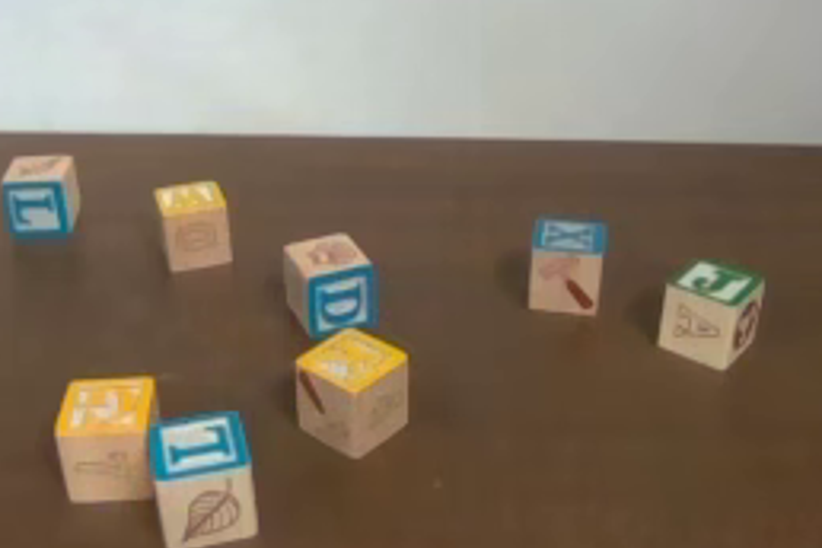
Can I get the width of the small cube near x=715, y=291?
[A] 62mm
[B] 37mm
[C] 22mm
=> [B]
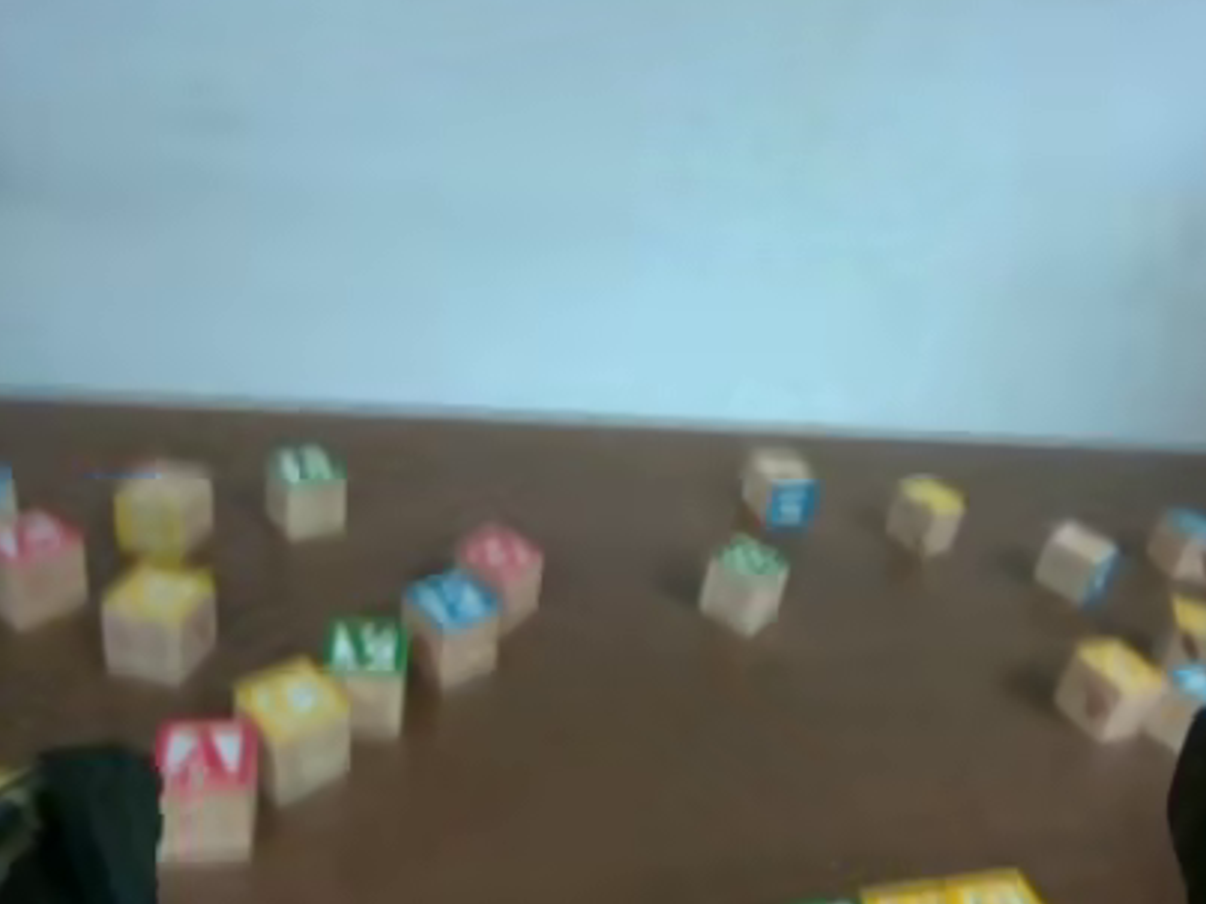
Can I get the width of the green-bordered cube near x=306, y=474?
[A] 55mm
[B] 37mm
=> [B]
